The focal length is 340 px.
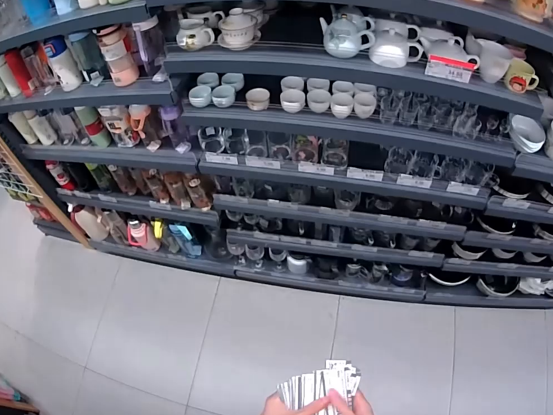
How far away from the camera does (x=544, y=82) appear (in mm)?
628

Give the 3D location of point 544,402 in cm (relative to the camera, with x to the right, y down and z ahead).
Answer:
(139.0, 102.4, 115.3)

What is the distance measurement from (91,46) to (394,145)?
3.043 feet

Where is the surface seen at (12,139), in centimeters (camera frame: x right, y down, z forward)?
(-111.8, -28.5, 111.5)

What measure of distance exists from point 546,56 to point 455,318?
1314 millimetres

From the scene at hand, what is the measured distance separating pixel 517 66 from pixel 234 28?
24.75 inches

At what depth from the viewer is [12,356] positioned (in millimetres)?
1471

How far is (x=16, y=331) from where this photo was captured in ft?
5.121

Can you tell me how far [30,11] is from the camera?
650 mm

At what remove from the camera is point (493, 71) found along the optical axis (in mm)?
582

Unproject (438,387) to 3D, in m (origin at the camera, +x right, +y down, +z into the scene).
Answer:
(0.753, 0.840, 1.310)

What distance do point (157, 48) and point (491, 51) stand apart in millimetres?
851

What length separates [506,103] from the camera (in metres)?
0.739

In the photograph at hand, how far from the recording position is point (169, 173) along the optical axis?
3.880ft

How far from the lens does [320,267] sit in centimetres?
146.2

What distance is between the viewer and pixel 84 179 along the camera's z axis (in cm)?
136.6
